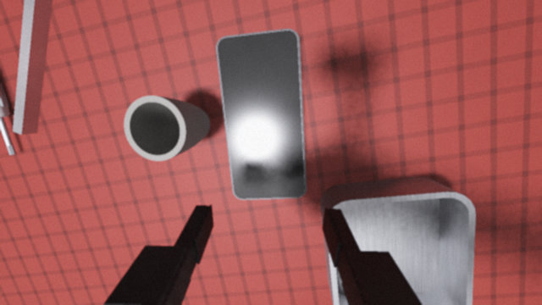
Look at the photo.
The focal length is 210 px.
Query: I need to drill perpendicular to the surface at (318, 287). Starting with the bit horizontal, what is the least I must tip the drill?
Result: 90°
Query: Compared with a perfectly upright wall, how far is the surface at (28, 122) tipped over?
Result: 0°
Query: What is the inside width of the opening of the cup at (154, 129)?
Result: 37 millimeters
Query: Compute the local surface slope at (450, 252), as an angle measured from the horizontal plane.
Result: 90°
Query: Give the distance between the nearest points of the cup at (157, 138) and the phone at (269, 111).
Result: 14 millimeters
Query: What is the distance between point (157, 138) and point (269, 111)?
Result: 98 millimeters
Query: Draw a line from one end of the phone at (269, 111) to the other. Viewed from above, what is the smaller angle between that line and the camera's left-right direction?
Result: 86°
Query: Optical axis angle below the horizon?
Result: 77°
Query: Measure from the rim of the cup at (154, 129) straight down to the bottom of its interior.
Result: 60 millimeters
